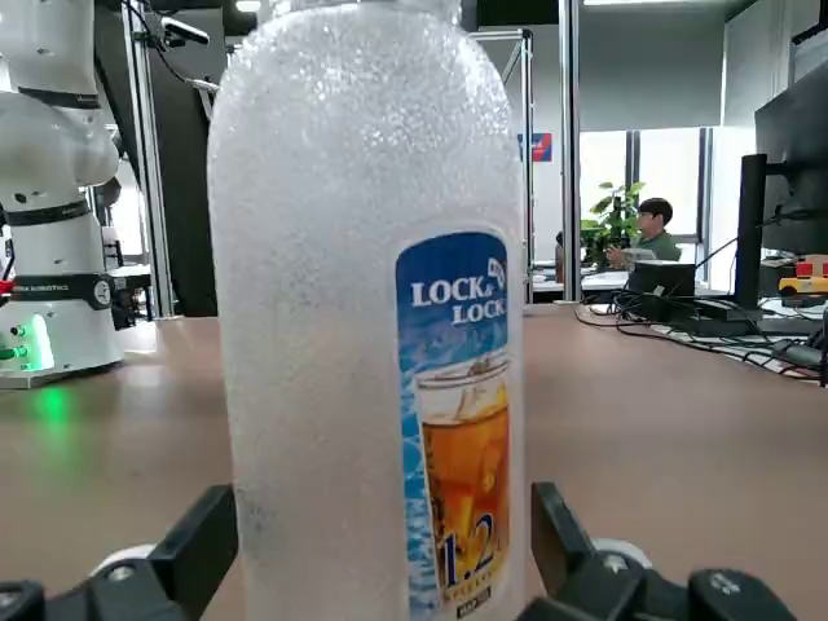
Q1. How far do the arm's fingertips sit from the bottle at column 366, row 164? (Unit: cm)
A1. 9.9

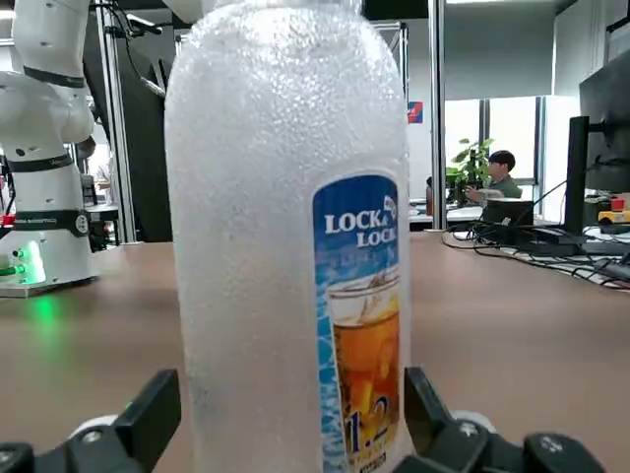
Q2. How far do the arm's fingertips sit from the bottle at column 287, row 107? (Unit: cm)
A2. 10.4

